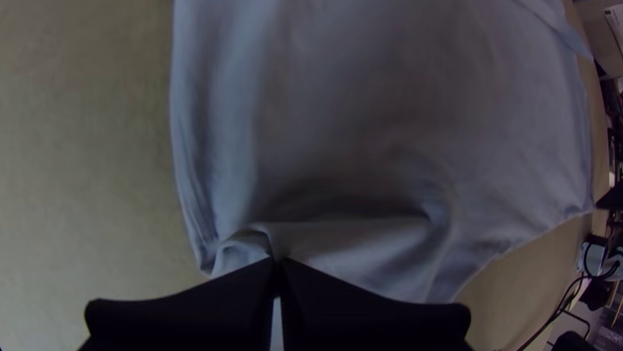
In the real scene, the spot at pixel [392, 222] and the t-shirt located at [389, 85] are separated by 83 mm, point to point.
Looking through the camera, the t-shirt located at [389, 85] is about 158 mm away.
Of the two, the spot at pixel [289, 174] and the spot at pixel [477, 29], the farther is the spot at pixel [477, 29].
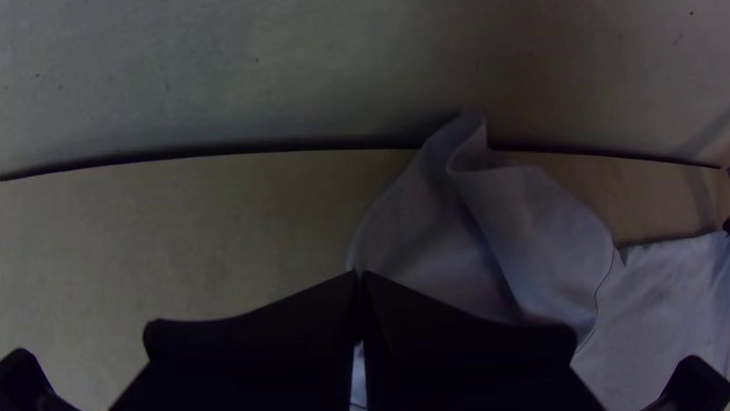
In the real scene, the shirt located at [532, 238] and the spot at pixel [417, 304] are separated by 122 mm, point to point.
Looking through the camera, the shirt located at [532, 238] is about 157 mm away.
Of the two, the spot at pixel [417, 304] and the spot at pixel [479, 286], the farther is the spot at pixel [479, 286].
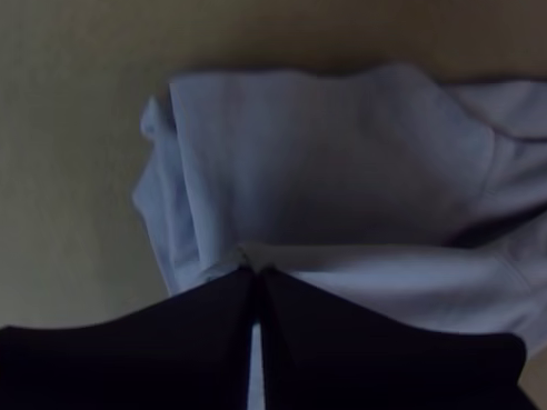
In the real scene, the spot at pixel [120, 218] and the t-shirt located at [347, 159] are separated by 128 mm, point to point.
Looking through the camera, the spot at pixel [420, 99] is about 220 mm away.
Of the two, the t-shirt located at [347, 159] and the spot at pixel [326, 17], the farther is the spot at pixel [326, 17].
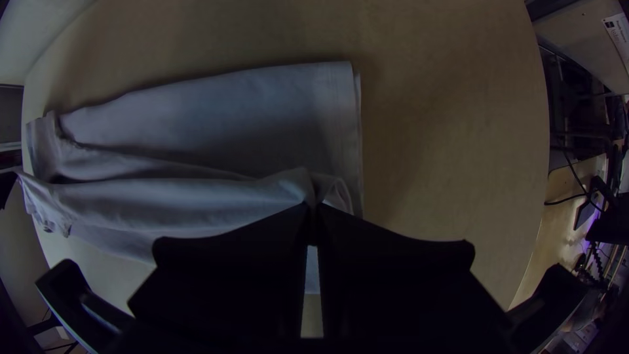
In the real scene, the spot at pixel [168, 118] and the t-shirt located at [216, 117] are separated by 51 mm, point to point.
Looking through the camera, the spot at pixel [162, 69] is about 174 mm away.
